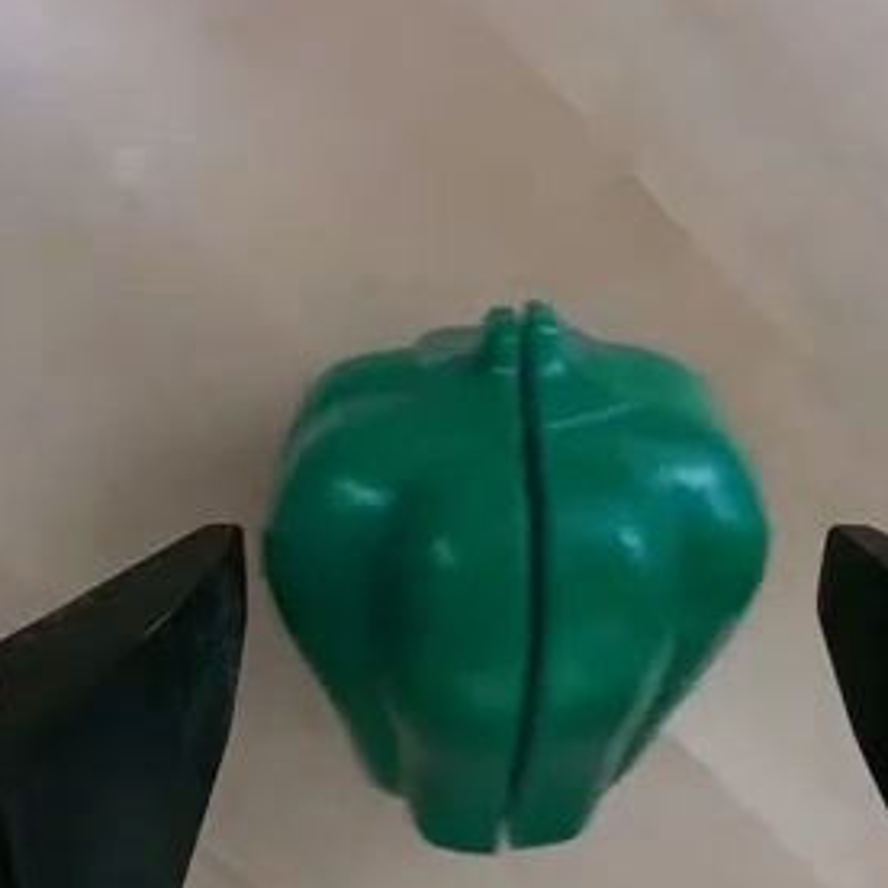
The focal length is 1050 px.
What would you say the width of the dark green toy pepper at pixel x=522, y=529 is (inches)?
1.8 in
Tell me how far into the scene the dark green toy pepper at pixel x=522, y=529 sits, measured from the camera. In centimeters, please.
9.1 cm
